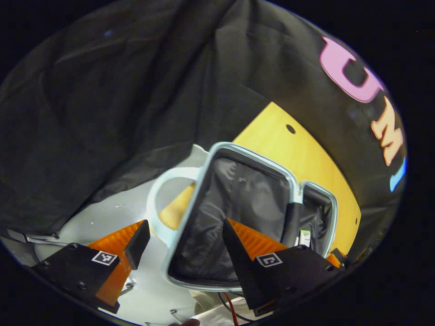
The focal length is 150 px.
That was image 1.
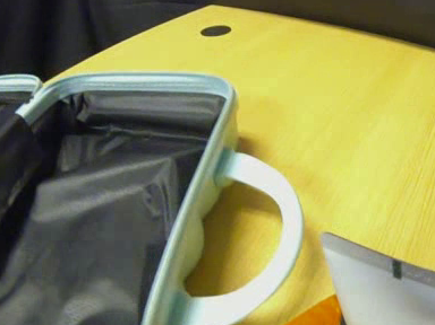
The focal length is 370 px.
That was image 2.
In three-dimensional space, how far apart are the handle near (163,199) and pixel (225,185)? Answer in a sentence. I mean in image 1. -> I'd say 0.868 metres.
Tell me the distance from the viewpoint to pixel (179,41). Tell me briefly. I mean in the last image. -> Looks like 0.624 metres.
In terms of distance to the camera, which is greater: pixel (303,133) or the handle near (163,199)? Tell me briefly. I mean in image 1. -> Farther: the handle near (163,199)
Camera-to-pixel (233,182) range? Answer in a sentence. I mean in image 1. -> It's 0.284 metres away.
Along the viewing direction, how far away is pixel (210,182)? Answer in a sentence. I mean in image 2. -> The camera is 0.261 metres from pixel (210,182).
